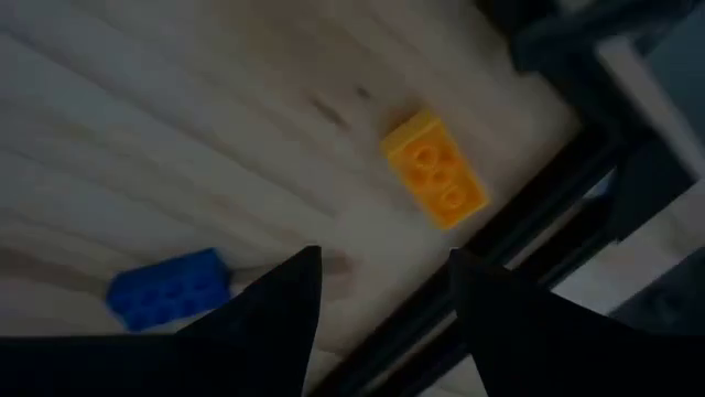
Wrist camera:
To check whether a tray fits between them, you run a ruler from the blue brick at [160, 292] toward the yellow-orange brick at [420, 148]. Which way in the picture does it point, left or right?

Right

Which way should the gripper drift, left or right, to steer clear of the blue brick at [160, 292]?

Right

